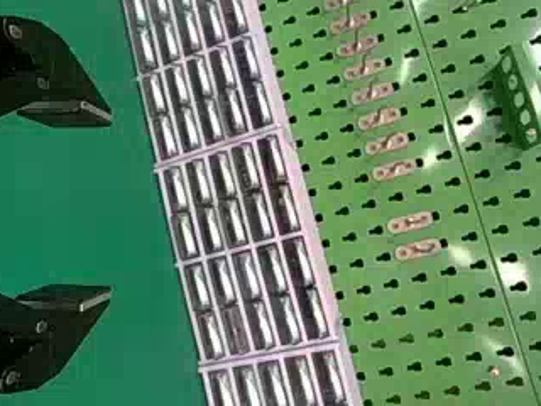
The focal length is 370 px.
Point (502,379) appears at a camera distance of 23.7 inches.
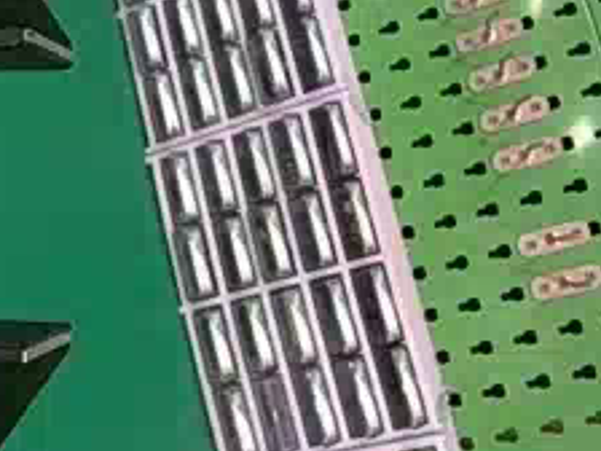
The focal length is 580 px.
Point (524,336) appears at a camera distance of 25.7 inches.
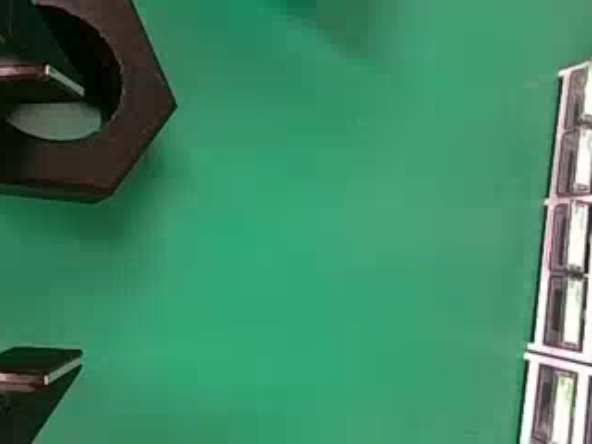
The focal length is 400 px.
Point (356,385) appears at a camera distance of 11.4 inches.
